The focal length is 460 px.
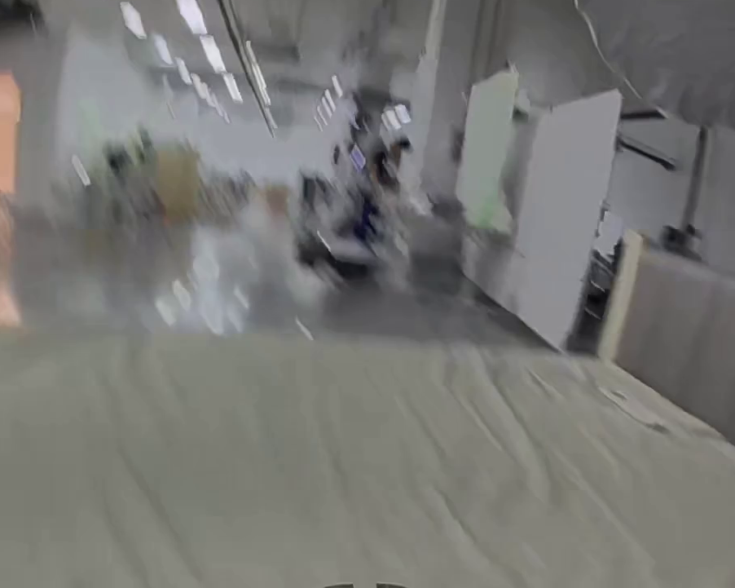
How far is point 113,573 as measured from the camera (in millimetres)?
316

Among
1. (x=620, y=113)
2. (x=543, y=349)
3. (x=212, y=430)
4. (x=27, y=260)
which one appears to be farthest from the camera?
(x=27, y=260)

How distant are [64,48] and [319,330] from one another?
6.240 metres

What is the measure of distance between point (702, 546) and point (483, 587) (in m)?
0.358

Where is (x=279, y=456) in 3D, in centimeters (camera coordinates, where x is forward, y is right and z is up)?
(55.5, -11.3, -20.3)

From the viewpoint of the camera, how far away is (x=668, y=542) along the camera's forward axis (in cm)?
46.4

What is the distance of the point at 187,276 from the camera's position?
3868mm

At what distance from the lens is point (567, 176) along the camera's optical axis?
3.222 m

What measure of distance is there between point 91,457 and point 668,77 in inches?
62.90

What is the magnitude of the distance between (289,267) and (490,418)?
4038 mm

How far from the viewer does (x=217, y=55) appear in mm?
6444

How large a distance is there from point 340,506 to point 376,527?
5.0 centimetres

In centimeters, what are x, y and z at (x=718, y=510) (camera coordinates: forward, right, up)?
(54.1, 56.4, -31.1)

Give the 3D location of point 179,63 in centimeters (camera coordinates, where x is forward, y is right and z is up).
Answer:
(635.6, -280.9, 367.4)

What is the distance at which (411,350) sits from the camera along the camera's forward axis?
1.075 meters

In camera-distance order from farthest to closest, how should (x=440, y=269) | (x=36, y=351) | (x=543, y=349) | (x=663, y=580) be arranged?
(x=440, y=269)
(x=543, y=349)
(x=36, y=351)
(x=663, y=580)

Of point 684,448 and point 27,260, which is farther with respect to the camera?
point 27,260

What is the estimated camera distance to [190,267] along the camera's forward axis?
4148mm

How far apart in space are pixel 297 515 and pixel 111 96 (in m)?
7.809

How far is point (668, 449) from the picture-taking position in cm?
73.9

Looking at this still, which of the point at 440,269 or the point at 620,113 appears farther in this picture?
the point at 440,269

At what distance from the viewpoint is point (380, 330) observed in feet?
9.970

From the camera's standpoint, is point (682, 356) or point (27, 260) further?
point (27, 260)
